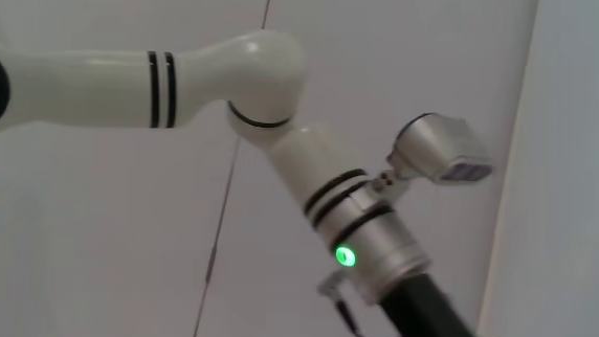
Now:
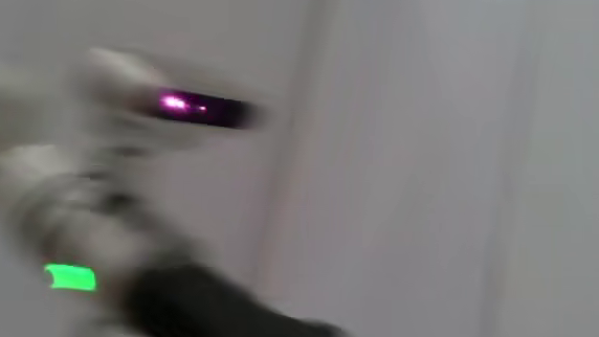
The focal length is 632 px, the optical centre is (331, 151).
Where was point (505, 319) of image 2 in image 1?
out of view
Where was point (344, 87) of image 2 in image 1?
[577, 72]
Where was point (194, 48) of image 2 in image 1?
[421, 41]
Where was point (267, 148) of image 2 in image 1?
[493, 135]
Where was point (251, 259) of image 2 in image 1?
[477, 245]
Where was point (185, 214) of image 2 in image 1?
[413, 200]
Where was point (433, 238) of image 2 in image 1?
out of view
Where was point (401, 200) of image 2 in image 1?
out of view
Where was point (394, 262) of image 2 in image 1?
out of view
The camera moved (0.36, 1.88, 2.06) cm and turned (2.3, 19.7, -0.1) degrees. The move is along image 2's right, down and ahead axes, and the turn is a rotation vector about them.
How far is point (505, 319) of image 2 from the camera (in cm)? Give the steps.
Match in image 1: out of view, so can't triangulate
Depth ≈ 53.0 cm
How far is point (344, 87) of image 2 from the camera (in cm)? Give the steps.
Match in image 1: (577, 72)
Lens distortion: small
With the camera's turn undone = (577, 72) rotated by (-2.3, -19.7, 0.1) degrees = (348, 103)
Shift in y = 103 - 87 = 16 px
Pixels from centre = 103 - 151 = -48 px
Depth = (focal length × move down - pixels from centre × move ahead) / shift = (632 × 1.88 - (-48) × 2.06) / 16 = (1188.16 - (-98.88)) / 16 = 1287.04 / 16 = 80.4 cm
